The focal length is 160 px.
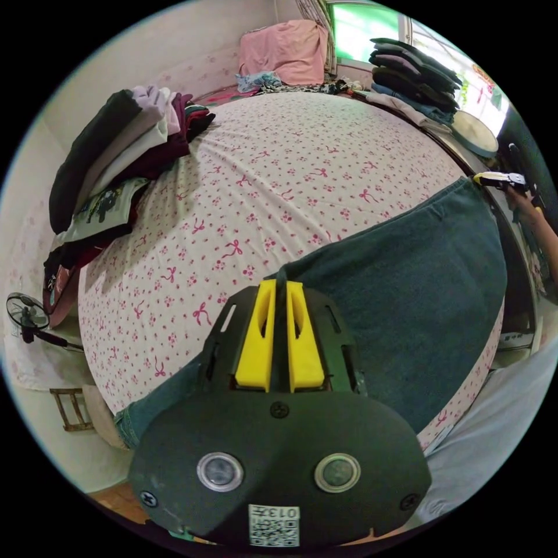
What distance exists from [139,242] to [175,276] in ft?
0.587

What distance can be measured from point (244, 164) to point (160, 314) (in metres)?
0.363

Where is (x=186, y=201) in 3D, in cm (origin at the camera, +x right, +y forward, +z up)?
(-21.2, 30.3, 18.4)

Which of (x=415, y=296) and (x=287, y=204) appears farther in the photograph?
(x=287, y=204)

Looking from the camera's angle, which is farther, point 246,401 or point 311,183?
point 311,183

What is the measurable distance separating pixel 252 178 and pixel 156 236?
242 mm

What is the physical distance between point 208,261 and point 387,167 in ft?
1.464

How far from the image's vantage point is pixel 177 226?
0.940 ft

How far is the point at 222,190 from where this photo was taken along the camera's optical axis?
0.977 ft

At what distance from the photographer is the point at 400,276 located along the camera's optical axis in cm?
19.9

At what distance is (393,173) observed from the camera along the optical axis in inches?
10.78

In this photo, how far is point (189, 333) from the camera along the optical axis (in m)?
0.226

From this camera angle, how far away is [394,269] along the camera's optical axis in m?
0.199

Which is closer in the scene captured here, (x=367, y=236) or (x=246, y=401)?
(x=246, y=401)

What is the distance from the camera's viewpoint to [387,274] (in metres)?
0.199

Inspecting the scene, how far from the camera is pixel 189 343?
222 millimetres

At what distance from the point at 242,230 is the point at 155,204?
29.6cm

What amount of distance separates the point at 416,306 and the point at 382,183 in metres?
0.257

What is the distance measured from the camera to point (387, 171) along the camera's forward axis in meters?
0.277

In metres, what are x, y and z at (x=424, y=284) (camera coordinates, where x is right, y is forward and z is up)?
(0.223, 0.196, 0.000)

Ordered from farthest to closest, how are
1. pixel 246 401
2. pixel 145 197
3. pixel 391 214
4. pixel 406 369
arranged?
pixel 145 197
pixel 391 214
pixel 406 369
pixel 246 401

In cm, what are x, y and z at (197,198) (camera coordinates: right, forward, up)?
(-18.4, 30.2, 18.7)

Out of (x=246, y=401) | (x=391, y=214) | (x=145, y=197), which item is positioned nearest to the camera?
(x=246, y=401)
